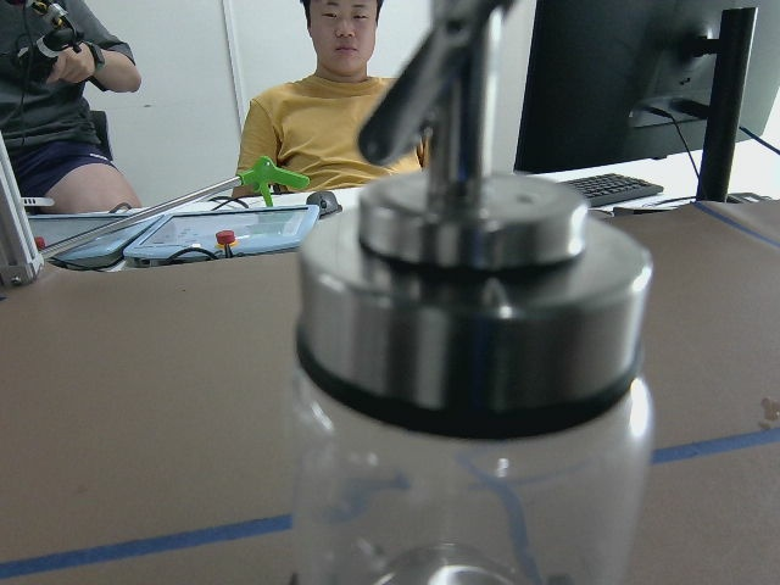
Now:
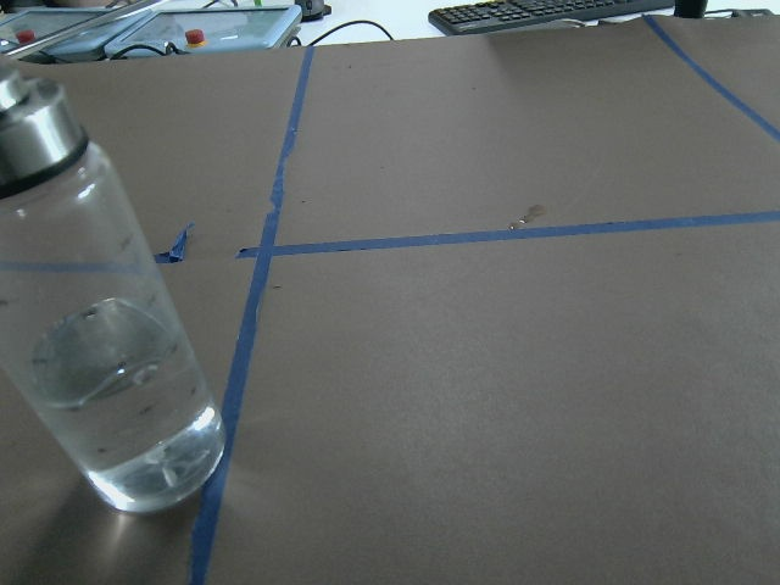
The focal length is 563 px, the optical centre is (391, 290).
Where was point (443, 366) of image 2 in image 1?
out of view
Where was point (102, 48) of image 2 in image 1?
[121, 252]
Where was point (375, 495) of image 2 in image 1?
out of view
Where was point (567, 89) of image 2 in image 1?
[679, 272]
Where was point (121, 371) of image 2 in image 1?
out of view
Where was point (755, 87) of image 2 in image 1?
out of view
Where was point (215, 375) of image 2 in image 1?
out of view
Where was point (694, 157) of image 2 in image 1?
out of view
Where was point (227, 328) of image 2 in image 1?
out of view
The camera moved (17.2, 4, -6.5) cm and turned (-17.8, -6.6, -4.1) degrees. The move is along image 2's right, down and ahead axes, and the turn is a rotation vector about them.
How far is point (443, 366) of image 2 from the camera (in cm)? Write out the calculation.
Match in image 1: out of view, so can't triangulate
Depth ~ 29.4 cm
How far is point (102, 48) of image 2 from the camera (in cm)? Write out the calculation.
Match in image 1: (121, 252)
Lens distortion: small
With the camera's turn undone = (121, 252) rotated by (17.8, 6.6, 4.1) degrees = (190, 55)
Shift in x = 190 - 102 = 88 px
Pixels from centre = 190 - 391 = -201 px
Depth = (focal length * move right - pixels from centre * move ahead) / shift = (563 * 17.2 - (-201) * (-6.5)) / 88 = (9683.6 - 1306.5) / 88 = 8377.1 / 88 = 95.2 cm
